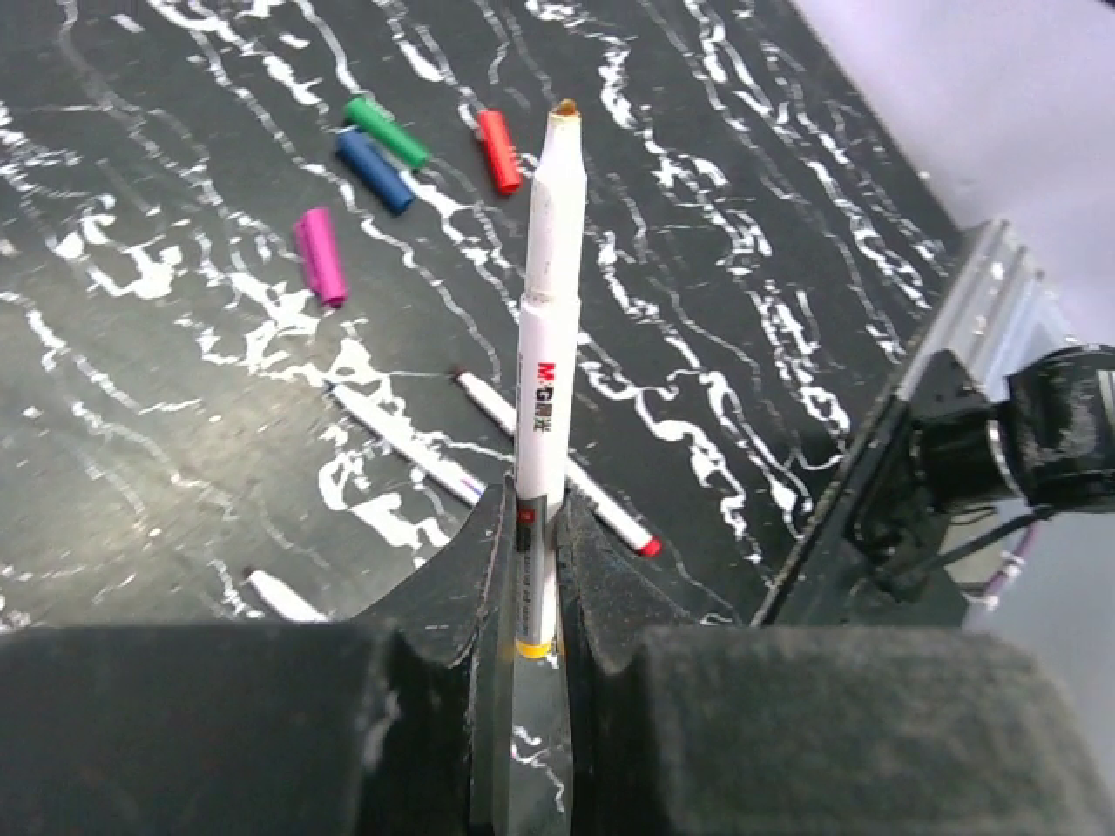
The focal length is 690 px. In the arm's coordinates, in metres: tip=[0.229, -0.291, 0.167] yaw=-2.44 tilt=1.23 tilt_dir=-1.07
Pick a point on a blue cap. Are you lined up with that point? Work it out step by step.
Blue cap: at (358, 152)
Going straight down, the gripper lands at: (357, 568)
Gap right in the image: about -0.021 m
Gap up in the image: about 0.188 m
Image right, in the arm's axes = (cos(yaw), sin(yaw)) = (cos(-2.44), sin(-2.44)) = (-0.764, -0.645)
Image up, in the arm's axes = (-sin(yaw), cos(yaw)) = (0.645, -0.764)
Move = gap right * image right + gap up * image up = -0.021 * (-0.764, -0.645) + 0.188 * (0.645, -0.764) = (0.137, -0.130) m
New position = tip + move = (0.229, -0.291) + (0.137, -0.130) = (0.366, -0.421) m
Distance to move = sqrt(0.137^2 + (-0.130)^2) = 0.189 m
Lined up (within 0.02 m)? 0.189 >= 0.02, so no
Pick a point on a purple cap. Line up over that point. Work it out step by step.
Purple cap: at (316, 239)
Going straight down, the gripper lands at: (357, 568)
Gap right in the image: about -0.034 m
Gap up in the image: about 0.136 m
Image right, in the arm's axes = (cos(yaw), sin(yaw)) = (cos(-2.44), sin(-2.44)) = (-0.764, -0.645)
Image up, in the arm's axes = (-sin(yaw), cos(yaw)) = (0.645, -0.764)
Move = gap right * image right + gap up * image up = -0.034 * (-0.764, -0.645) + 0.136 * (0.645, -0.764) = (0.114, -0.082) m
New position = tip + move = (0.229, -0.291) + (0.114, -0.082) = (0.343, -0.373) m
Distance to move = sqrt(0.114^2 + (-0.082)^2) = 0.140 m
Already lined up (within 0.02 m)? 0.140 >= 0.02, so no
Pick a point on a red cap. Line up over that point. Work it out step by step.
Red cap: at (493, 129)
Going straight down, the gripper lands at: (357, 568)
Gap right in the image: about 0.045 m
Gap up in the image: about 0.225 m
Image right, in the arm's axes = (cos(yaw), sin(yaw)) = (cos(-2.44), sin(-2.44)) = (-0.764, -0.645)
Image up, in the arm's axes = (-sin(yaw), cos(yaw)) = (0.645, -0.764)
Move = gap right * image right + gap up * image up = 0.045 * (-0.764, -0.645) + 0.225 * (0.645, -0.764) = (0.111, -0.201) m
New position = tip + move = (0.229, -0.291) + (0.111, -0.201) = (0.340, -0.492) m
Distance to move = sqrt(0.111^2 + (-0.201)^2) = 0.230 m
Already lined up (within 0.02 m)? 0.230 >= 0.02, so no
